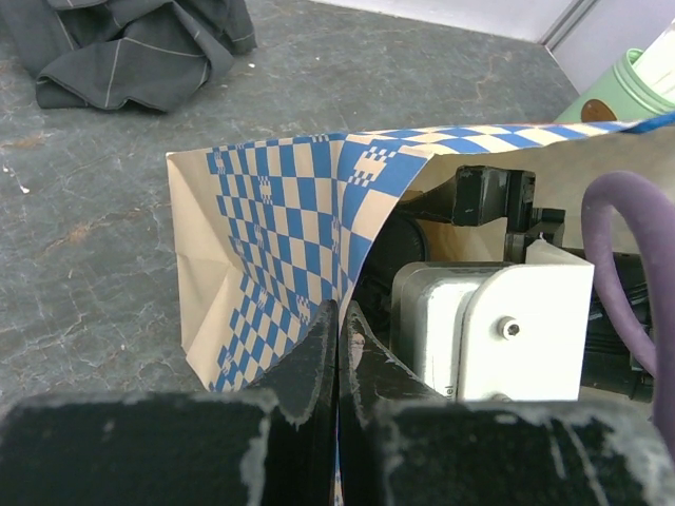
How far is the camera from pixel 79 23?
41.8 cm

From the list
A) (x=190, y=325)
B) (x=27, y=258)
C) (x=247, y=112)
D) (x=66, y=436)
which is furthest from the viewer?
(x=247, y=112)

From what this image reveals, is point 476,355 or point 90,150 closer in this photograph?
point 476,355

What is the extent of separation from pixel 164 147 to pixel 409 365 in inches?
15.70

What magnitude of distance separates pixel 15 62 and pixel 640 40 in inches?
36.43

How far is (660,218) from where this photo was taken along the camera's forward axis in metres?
0.08

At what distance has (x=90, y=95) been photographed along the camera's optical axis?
0.42 metres

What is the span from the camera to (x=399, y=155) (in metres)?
0.12

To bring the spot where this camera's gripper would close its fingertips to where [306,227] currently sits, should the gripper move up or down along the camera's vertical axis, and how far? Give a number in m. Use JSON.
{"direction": "up", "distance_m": 0.028}

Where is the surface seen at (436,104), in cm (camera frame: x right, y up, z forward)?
(14.1, 21.1, 64.7)

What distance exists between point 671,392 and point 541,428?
0.06m

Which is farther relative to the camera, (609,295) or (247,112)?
(247,112)

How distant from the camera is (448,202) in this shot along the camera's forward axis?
0.616ft

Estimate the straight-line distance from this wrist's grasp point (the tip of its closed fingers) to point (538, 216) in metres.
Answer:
0.08

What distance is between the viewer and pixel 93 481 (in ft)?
0.10

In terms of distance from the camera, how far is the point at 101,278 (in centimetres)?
36.2

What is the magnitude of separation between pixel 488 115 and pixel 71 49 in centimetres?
54.6

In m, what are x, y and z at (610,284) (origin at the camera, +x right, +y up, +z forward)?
(0.087, -0.010, 0.143)

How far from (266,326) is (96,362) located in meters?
0.19

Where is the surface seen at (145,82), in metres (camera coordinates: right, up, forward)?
(-0.183, 0.162, 0.435)

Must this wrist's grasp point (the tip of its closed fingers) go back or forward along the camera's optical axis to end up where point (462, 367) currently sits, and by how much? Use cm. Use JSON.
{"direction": "back", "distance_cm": 4.1}

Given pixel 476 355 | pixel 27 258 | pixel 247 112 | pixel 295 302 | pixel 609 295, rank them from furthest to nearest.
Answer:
pixel 247 112, pixel 27 258, pixel 295 302, pixel 609 295, pixel 476 355

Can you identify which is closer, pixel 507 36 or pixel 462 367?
pixel 462 367

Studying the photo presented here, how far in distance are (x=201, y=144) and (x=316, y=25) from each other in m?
0.29

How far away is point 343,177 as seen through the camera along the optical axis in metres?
0.13

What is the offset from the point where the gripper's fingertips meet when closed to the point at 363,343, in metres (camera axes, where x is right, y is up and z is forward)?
(0.005, -0.001, -0.046)

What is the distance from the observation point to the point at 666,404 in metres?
0.08
